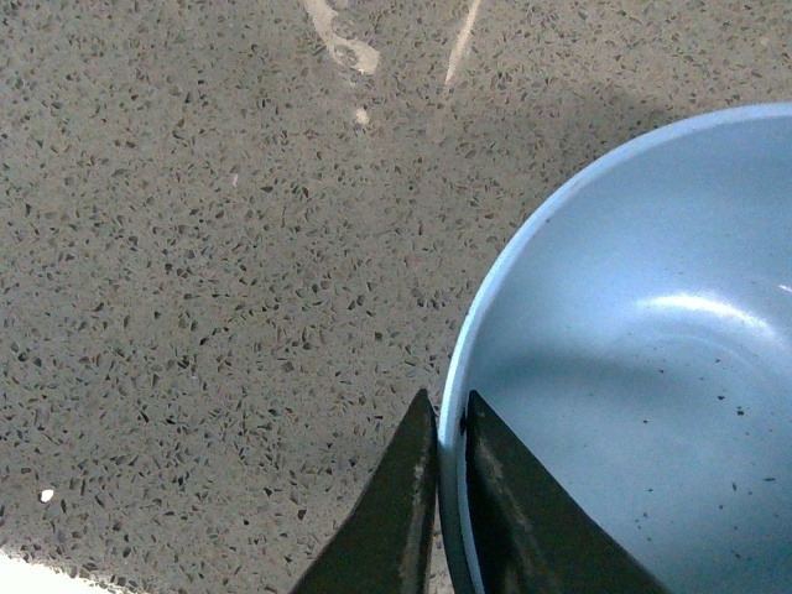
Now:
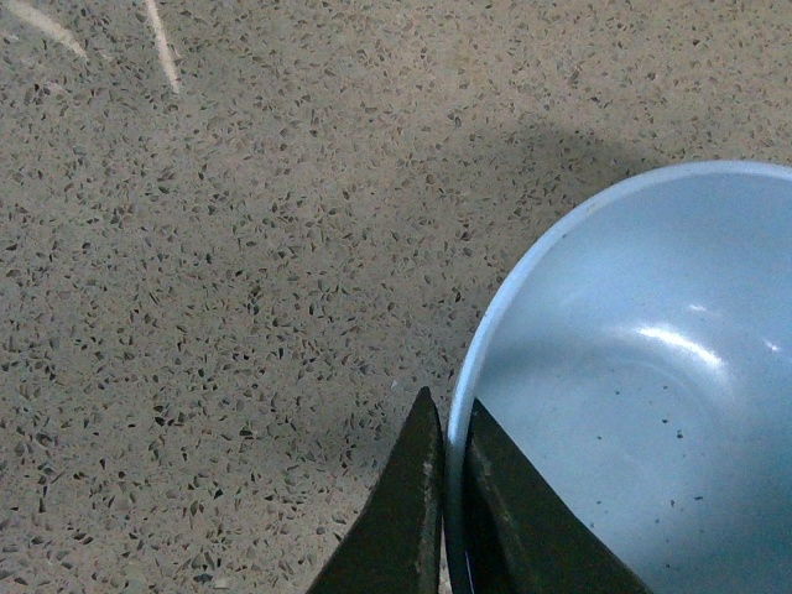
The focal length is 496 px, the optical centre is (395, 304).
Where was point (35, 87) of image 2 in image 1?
[496, 74]
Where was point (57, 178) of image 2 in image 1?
[522, 156]
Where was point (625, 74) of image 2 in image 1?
out of view
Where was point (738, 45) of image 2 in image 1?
out of view
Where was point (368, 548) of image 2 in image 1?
on the gripper
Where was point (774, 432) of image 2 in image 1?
out of view
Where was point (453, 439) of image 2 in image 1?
on the gripper
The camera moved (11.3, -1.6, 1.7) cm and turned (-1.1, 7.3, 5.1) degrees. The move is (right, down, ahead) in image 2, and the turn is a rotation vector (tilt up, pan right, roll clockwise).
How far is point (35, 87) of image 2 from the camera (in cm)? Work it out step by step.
Match in image 1: (496, 74)
Lens distortion: small
With the camera's turn undone = (496, 74) rotated by (1.1, -7.3, -5.1) degrees = (411, 61)
Disparity in x = 411 − 35 = 376 px
Pixels from centre = 411 − 395 = 16 px
Depth = (focal length × move right − pixels from centre × move ahead) ÷ disparity = (496 × 11.3 − 16 × 1.7) ÷ 376 = (5604.8 − 27.2) ÷ 376 = 5577.6 ÷ 376 = 14.8 cm
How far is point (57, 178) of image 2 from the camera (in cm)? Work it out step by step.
Match in image 1: (522, 156)
Lens distortion: small
With the camera's turn undone = (522, 156) rotated by (1.1, -7.3, -5.1) degrees = (443, 141)
Disparity in x = 443 − 57 = 386 px
Pixels from centre = 443 − 395 = 48 px
Depth = (focal length × move right − pixels from centre × move ahead) ÷ disparity = (496 × 11.3 − 48 × 1.7) ÷ 386 = (5604.8 − 81.6) ÷ 386 = 5523.2 ÷ 386 = 14.3 cm
